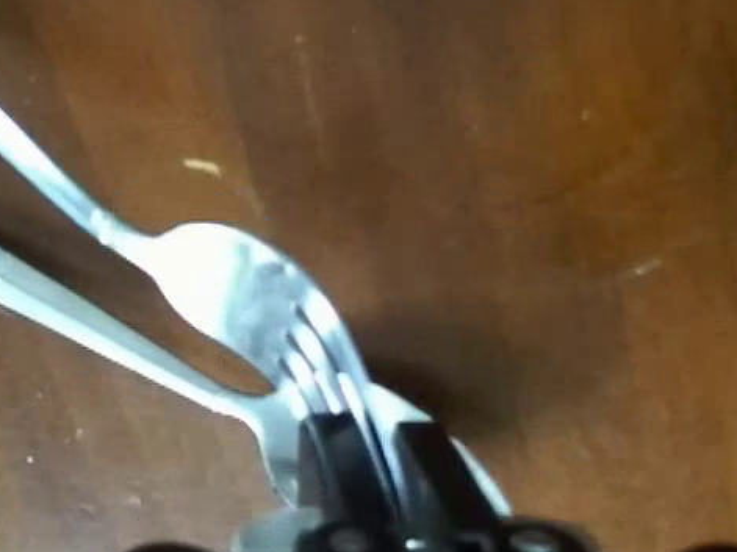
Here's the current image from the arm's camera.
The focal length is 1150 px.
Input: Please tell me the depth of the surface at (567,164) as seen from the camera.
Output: It's about 205 mm away.
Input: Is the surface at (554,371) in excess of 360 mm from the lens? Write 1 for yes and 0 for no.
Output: 0
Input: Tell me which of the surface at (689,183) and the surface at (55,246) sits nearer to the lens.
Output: The surface at (689,183) is nearer.
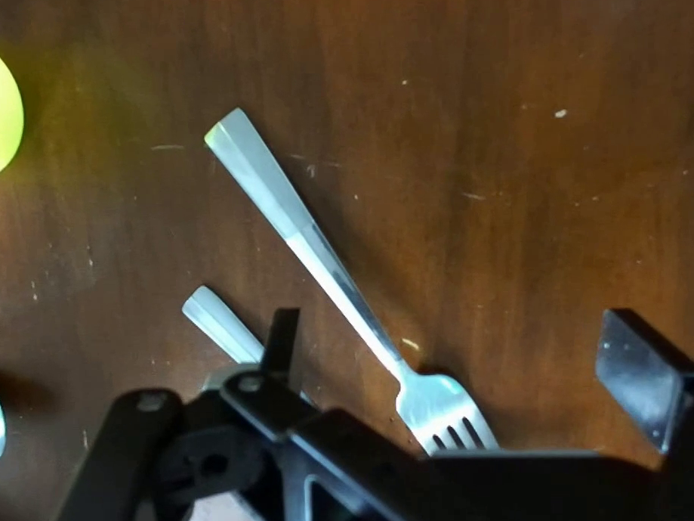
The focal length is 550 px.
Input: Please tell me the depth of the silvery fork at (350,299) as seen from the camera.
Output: It's about 215 mm away.
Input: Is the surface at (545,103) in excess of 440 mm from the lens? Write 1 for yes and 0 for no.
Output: 0
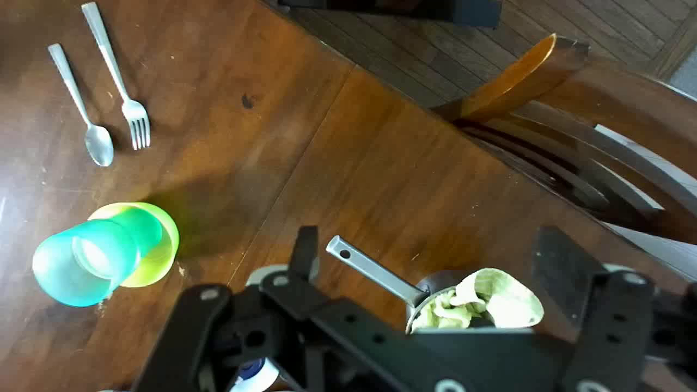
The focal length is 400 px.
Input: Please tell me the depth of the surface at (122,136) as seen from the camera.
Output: It's about 544 mm away.
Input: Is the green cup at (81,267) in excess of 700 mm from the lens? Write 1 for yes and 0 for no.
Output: 0
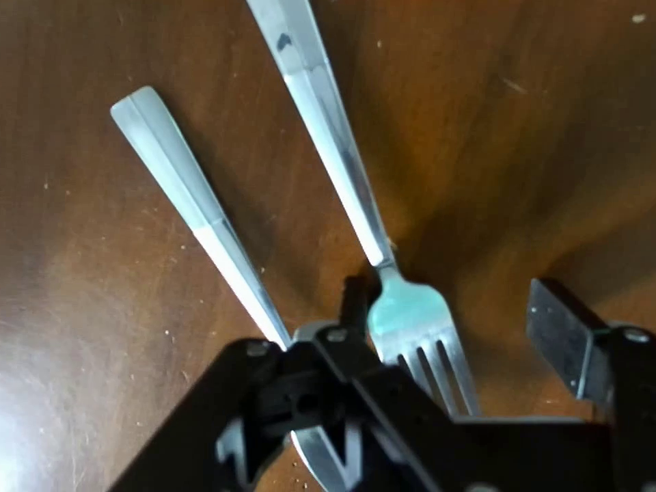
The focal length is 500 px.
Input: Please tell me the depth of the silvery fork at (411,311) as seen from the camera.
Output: It's about 157 mm away.
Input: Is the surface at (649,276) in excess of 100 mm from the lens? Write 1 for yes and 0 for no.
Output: 1
